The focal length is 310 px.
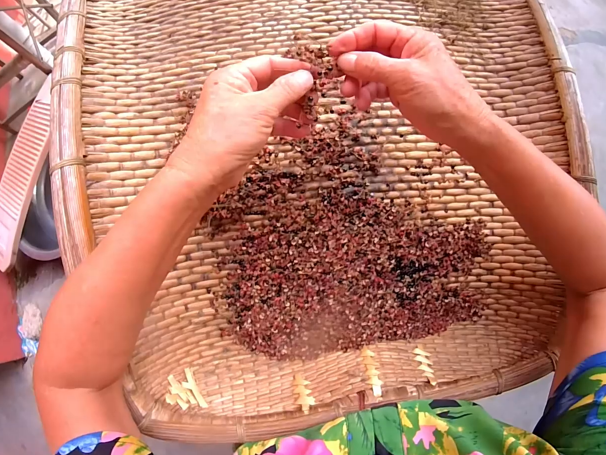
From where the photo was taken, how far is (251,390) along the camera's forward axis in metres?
0.332

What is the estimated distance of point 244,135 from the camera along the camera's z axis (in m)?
0.179

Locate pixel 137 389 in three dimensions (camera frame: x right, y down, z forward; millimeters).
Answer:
(-160, 161, 241)

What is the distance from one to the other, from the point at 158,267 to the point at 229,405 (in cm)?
21.8

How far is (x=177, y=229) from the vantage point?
19.1cm

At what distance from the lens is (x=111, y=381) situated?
18.5 cm

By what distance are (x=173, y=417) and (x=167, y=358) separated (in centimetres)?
7.2

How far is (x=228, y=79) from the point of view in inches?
7.20

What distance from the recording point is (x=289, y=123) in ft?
0.779

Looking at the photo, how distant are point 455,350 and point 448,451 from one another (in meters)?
0.176

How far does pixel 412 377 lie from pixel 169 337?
27.6 cm

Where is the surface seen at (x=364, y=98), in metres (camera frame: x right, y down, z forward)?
(0.048, -0.098, 0.218)

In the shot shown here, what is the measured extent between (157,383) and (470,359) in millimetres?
378

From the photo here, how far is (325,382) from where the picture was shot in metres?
0.313

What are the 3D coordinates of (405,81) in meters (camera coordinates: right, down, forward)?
(0.067, -0.093, 0.174)

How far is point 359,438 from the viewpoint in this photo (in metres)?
0.217

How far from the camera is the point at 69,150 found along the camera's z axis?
221 millimetres

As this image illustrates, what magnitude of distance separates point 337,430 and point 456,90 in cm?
28.1
